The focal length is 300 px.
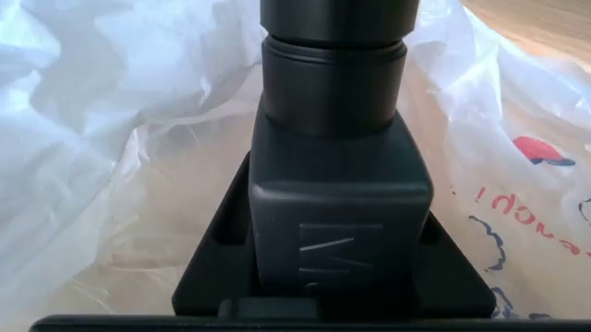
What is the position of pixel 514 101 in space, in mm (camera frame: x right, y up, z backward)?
(113, 33, -152)

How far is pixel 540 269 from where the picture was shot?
0.162 metres

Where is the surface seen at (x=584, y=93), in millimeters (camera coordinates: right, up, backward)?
(136, 34, -140)

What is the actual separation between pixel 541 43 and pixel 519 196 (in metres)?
0.216

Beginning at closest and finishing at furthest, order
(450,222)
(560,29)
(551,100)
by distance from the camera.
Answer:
(551,100) < (450,222) < (560,29)

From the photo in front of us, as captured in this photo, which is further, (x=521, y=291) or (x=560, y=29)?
(x=560, y=29)

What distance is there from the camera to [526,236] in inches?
6.87

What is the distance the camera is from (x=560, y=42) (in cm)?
28.9

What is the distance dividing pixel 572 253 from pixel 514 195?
0.129 ft

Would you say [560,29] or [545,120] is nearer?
[545,120]

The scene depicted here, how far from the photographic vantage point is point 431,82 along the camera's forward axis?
0.507 ft

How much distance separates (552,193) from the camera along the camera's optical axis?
0.540 ft

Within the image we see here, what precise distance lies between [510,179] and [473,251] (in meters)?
0.052

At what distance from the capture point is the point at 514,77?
149mm

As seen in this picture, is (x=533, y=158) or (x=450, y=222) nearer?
(x=533, y=158)

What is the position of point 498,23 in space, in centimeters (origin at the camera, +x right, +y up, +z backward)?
(21.3, 15.0, -31.1)

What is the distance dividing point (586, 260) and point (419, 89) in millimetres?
115

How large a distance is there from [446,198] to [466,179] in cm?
2.1

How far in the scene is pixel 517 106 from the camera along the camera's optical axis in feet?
0.501

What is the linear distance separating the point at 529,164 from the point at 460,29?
8.8 cm

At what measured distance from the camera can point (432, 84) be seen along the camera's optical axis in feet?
0.511

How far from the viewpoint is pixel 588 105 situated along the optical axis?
13.9 centimetres

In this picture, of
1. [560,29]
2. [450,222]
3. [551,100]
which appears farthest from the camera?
[560,29]
